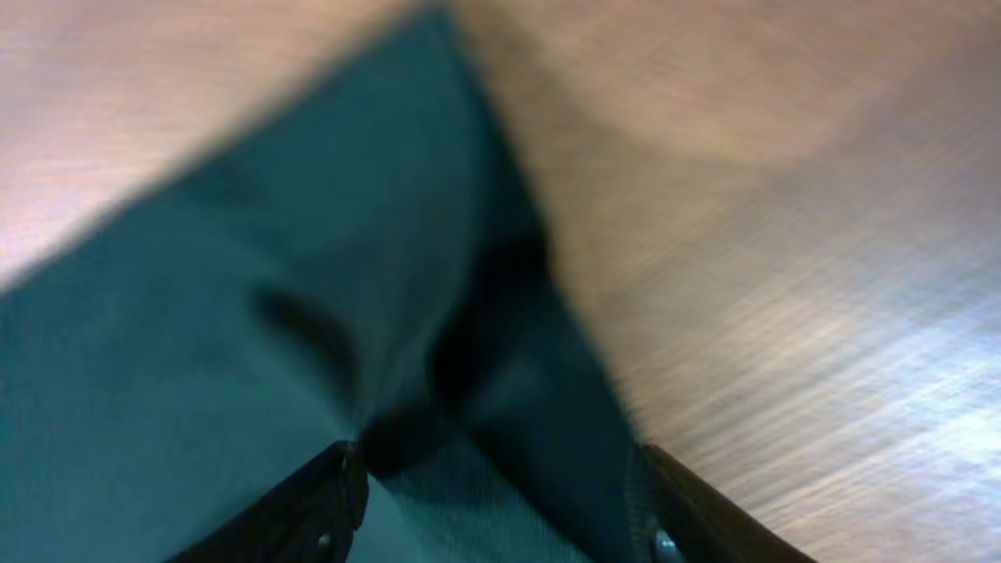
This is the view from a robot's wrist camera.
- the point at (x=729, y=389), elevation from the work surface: 0cm
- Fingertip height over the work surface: 9cm
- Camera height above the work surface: 18cm
